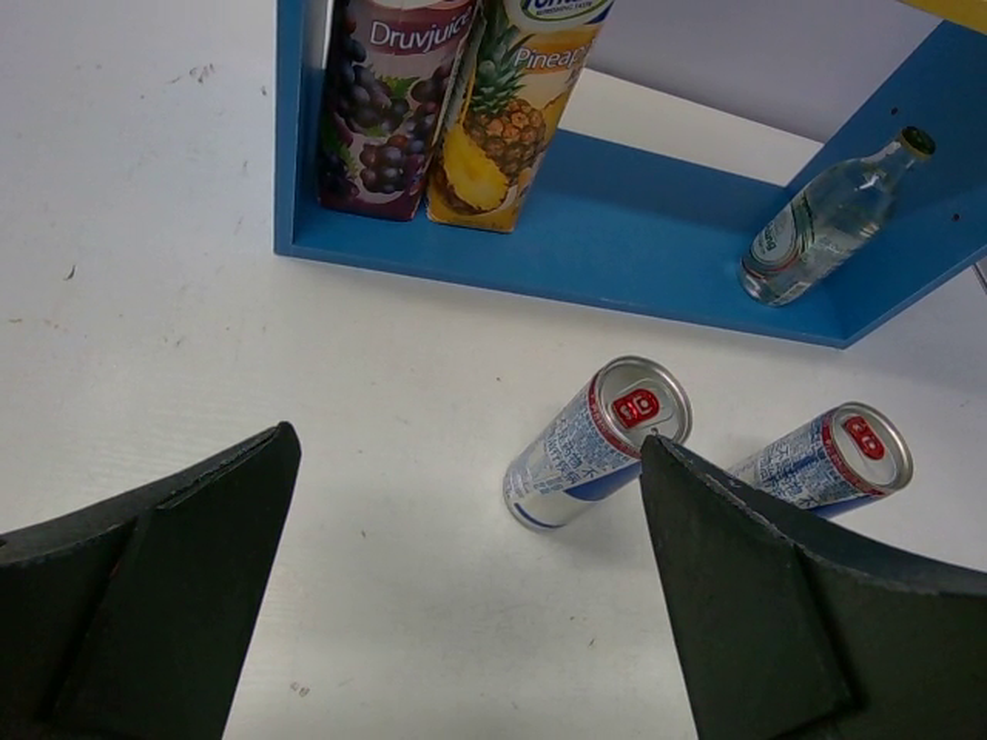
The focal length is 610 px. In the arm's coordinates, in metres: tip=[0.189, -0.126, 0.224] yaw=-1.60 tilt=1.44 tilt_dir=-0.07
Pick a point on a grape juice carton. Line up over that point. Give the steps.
Grape juice carton: at (378, 93)
Where the gripper would land: (347, 604)
Offset right in the picture ≈ -0.036 m (measured in the arm's xy plane; from this camera angle, the point appears right of the landing spot)
Offset up in the picture ≈ 0.258 m
Picture right, in the arm's axes = (cos(yaw), sin(yaw)) = (cos(-1.60), sin(-1.60)) = (-0.029, -1.000)
Picture up, in the arm's axes = (-sin(yaw), cos(yaw)) = (1.000, -0.029)
Move = offset right × picture right + offset up × picture up = -0.036 × (-0.029, -1.000) + 0.258 × (1.000, -0.029) = (0.259, 0.029) m
Goal = tip + move = (0.189, -0.126) + (0.259, 0.029) = (0.448, -0.097) m
Length of the move = √(0.259² + 0.029²) = 0.261 m
Already lined up (within 0.02 m)? 0.261 ≥ 0.02, so no
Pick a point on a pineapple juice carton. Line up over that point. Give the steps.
Pineapple juice carton: at (501, 108)
Where the gripper would land: (347, 604)
Offset right in the picture ≈ 0.039 m
Offset up in the picture ≈ 0.273 m
Picture right, in the arm's axes = (cos(yaw), sin(yaw)) = (cos(-1.60), sin(-1.60)) = (-0.029, -1.000)
Picture up, in the arm's axes = (-sin(yaw), cos(yaw)) = (1.000, -0.029)
Move = offset right × picture right + offset up × picture up = 0.039 × (-0.029, -1.000) + 0.273 × (1.000, -0.029) = (0.272, -0.047) m
Goal = tip + move = (0.189, -0.126) + (0.272, -0.047) = (0.461, -0.173) m
Length of the move = √(0.272² + (-0.047)²) = 0.276 m
Already lined up (within 0.02 m)? 0.276 ≥ 0.02, so no
